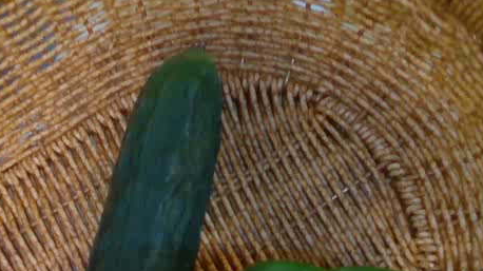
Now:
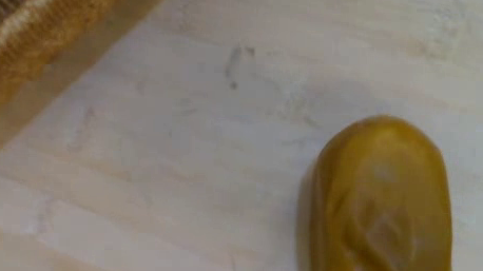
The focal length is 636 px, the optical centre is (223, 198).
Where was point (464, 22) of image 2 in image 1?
out of view
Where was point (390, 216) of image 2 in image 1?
out of view
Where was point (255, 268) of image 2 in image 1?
out of view
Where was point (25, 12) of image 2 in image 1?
out of view
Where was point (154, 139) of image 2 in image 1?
out of view
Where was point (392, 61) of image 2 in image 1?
out of view
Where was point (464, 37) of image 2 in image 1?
out of view
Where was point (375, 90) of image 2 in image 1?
out of view
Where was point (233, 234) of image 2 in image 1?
out of view
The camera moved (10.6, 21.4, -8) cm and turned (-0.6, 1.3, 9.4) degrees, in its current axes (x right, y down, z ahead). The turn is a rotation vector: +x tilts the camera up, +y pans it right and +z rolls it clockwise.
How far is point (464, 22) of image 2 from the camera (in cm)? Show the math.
Same point in image 1: out of view, so can't triangulate
Estimated depth ≈ 29.6 cm
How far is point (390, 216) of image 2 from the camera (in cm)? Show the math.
Same point in image 1: out of view, so can't triangulate
Estimated depth ≈ 23.4 cm
